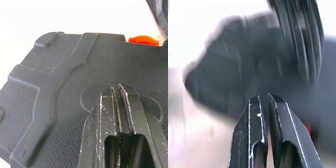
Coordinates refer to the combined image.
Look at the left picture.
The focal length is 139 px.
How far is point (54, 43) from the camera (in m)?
0.163
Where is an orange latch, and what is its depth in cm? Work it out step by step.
Pixel: (143, 39)
Opposite edges: (129, 37), (159, 41)
Size in the image = √((159 - 129)² + (41 - 37)²) = 30 px
Physical size ≈ 3.1 cm
Distance from the camera = focal length · physical size / size in the image = 139 · 3.1 / 30 = 14.4 cm
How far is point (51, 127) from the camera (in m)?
0.110
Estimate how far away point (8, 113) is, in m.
0.129
